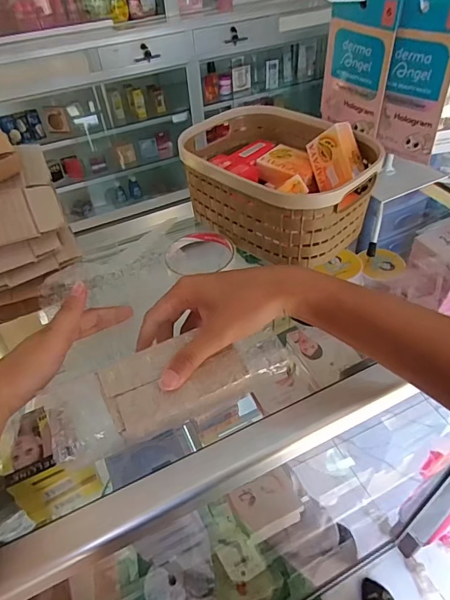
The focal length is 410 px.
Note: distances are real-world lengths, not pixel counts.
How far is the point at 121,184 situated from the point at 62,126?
340mm

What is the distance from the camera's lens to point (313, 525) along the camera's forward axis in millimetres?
1137

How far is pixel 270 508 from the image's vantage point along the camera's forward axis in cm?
46.8

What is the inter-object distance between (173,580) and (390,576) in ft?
1.872

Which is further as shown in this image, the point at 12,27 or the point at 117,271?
the point at 12,27

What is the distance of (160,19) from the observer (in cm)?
162.5

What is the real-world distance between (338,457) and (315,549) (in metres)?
0.276

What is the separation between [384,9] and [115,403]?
40.9 centimetres

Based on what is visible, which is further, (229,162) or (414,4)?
(229,162)

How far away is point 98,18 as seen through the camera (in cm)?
158.1

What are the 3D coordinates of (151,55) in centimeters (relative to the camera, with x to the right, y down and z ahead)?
(-27.8, -92.4, 156.3)

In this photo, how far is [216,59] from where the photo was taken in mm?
1712

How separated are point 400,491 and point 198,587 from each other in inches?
24.21

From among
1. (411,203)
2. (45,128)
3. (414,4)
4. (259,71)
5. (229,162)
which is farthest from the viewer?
(259,71)

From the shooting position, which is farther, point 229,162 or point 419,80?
point 229,162

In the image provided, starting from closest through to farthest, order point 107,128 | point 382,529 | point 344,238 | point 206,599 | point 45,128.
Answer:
point 344,238 → point 206,599 → point 382,529 → point 45,128 → point 107,128

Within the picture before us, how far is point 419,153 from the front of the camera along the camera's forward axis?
42.6 centimetres

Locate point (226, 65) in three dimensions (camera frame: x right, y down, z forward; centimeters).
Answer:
(0.8, -99.8, 176.3)

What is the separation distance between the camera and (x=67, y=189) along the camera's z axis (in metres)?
1.775

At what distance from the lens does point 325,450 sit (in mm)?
1300

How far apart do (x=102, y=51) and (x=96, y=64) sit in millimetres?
52

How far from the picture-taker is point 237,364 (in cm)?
31.3

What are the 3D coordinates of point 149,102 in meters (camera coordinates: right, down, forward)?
(-0.322, -0.842, 1.762)
